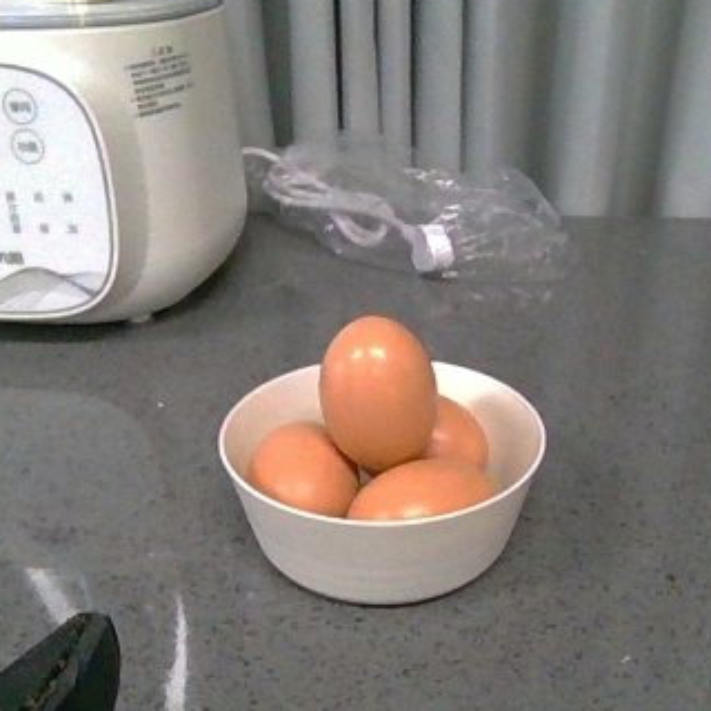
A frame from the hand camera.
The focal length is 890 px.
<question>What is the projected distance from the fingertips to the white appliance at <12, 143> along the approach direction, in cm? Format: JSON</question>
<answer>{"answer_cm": 37.4}</answer>
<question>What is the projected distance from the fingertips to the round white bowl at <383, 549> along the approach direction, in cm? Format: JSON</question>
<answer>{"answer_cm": 15.4}</answer>
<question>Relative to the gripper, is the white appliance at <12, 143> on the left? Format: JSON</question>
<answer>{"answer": true}</answer>
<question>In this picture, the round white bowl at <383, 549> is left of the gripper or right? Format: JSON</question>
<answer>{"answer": "left"}</answer>
